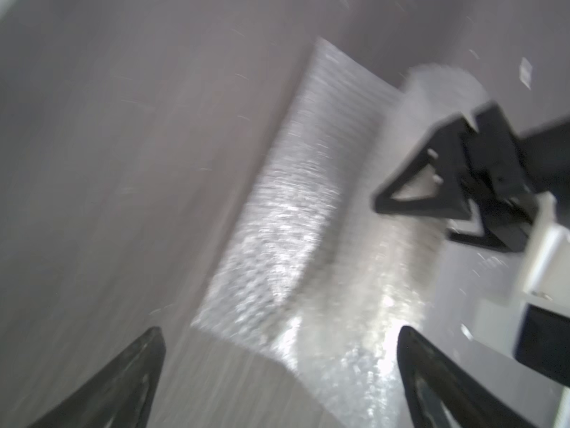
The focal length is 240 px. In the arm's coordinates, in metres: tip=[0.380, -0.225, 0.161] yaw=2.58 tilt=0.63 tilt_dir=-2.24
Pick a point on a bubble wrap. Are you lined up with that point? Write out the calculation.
Bubble wrap: at (322, 280)
Spot straight below the gripper: (262, 287)
Offset right in the image: about 0.061 m
Offset up in the image: about 0.005 m
Image right, in the arm's axes = (cos(yaw), sin(yaw)) = (cos(2.58), sin(2.58)) = (-0.846, 0.533)
Image up, in the arm's axes = (-sin(yaw), cos(yaw)) = (-0.533, -0.846)
Move = offset right * image right + offset up * image up = 0.061 * (-0.846, 0.533) + 0.005 * (-0.533, -0.846) = (-0.054, 0.028) m
Target = tip + move = (0.380, -0.225) + (-0.054, 0.028) = (0.326, -0.197) m
Distance to move = sqrt((-0.054)^2 + 0.028^2) = 0.061 m
Lined up (within 0.02 m)? 0.061 >= 0.02, so no
